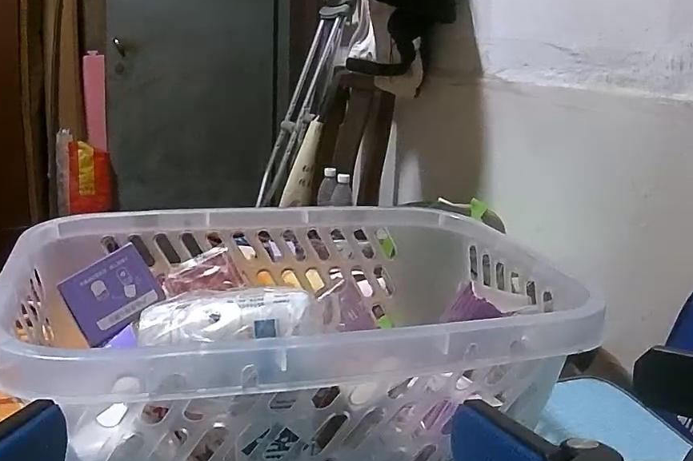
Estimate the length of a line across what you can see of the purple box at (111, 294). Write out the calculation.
Real span ≈ 5.2 cm
Endpoints: (73, 318), (151, 271)
Span in the image = sqrt((151 - 73)^2 + (318 - 271)^2) = 91 px
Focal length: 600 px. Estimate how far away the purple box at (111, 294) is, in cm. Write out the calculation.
Distance = focal length * real span / span in the image = 600 * 5.2 / 91 = 34.3 cm
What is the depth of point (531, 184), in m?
1.06
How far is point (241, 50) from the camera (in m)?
2.60
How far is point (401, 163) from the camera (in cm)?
157.8
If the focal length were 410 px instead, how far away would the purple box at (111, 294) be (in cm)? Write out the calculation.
Distance = focal length * real span / span in the image = 410 * 5.2 / 91 = 23.4 cm
